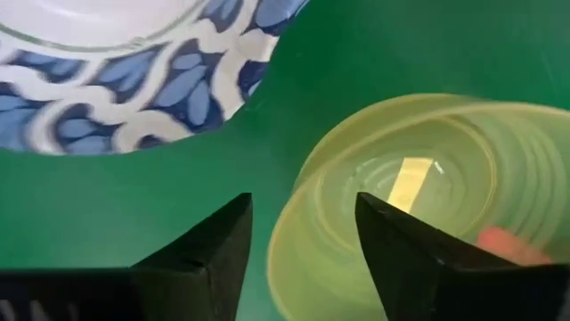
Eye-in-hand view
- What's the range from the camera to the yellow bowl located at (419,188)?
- 5.0 inches
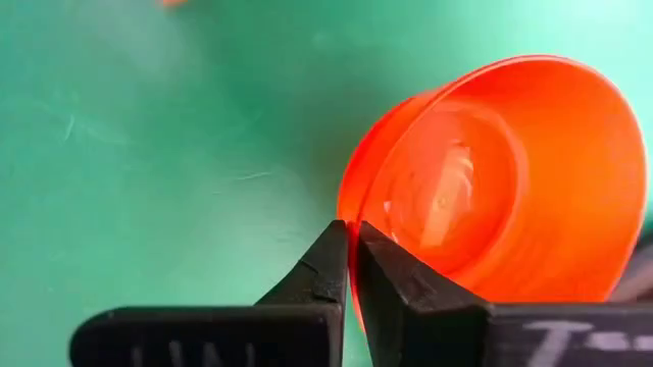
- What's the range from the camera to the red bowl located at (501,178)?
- 6.1 inches
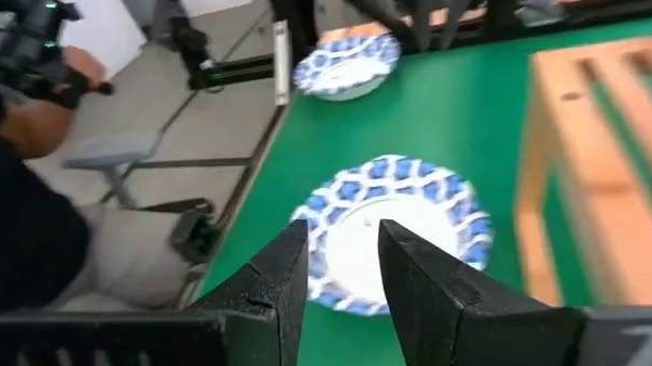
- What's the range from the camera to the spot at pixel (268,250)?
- 3.3 inches
